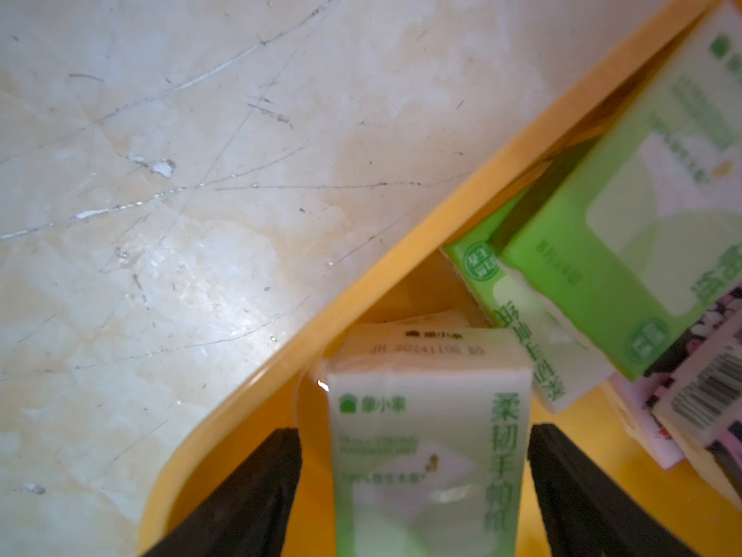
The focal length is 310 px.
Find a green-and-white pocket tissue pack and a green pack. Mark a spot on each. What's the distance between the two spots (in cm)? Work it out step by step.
Green-and-white pocket tissue pack: at (428, 387), depth: about 7.7 cm
Green pack: at (700, 178), depth: about 7.8 cm
Difference across the image: about 8.3 cm
Depth difference = 7.8 - 7.7 = 0.1 cm
Total distance = sqrt(difference across the image^2 + depth difference^2) = sqrt(8.3^2 + 0.1^2) = 8.3 cm
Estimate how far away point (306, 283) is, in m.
0.13
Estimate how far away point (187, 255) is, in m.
0.12
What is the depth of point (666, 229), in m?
0.08
